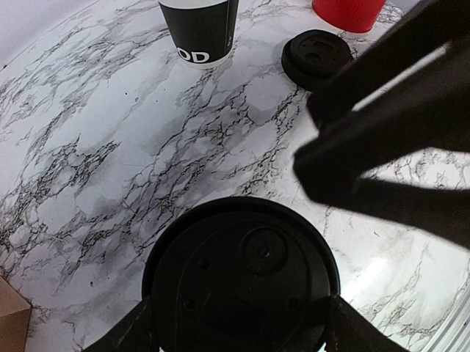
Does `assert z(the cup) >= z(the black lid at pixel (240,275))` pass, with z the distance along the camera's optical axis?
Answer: yes
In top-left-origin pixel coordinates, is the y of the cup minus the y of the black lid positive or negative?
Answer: negative
